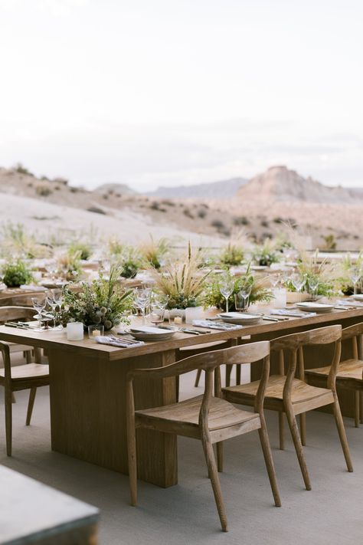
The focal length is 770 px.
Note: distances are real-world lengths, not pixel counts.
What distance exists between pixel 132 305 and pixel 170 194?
3921 centimetres

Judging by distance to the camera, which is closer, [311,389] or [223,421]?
[223,421]

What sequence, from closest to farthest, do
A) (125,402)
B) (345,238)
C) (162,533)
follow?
(162,533), (125,402), (345,238)

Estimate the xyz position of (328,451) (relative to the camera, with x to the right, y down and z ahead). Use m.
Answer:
(0.88, 1.07, 4.62)

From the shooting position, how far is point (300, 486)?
4.02 metres

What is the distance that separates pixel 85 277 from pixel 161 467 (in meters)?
4.47

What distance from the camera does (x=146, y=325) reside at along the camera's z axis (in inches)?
179

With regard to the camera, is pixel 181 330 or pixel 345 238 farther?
pixel 345 238

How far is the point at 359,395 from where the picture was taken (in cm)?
523

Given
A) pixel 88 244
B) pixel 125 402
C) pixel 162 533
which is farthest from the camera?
pixel 88 244

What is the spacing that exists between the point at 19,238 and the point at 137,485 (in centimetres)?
808

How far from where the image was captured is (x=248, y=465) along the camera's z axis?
4.36 metres

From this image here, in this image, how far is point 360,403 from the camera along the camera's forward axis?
525 cm

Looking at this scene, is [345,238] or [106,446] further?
[345,238]

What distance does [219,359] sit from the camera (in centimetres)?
346

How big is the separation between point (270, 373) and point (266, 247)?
4.82 m

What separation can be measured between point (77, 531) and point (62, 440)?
3.30m

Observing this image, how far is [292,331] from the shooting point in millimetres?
5758

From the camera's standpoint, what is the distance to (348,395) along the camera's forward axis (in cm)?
532

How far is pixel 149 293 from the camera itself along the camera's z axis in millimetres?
4562

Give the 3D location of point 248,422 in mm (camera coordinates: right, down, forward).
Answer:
(318, 713, 3664)

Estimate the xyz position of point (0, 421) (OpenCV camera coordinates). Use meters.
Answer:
(-1.20, 0.99, 5.11)

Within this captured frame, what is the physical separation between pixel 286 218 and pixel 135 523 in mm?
32816
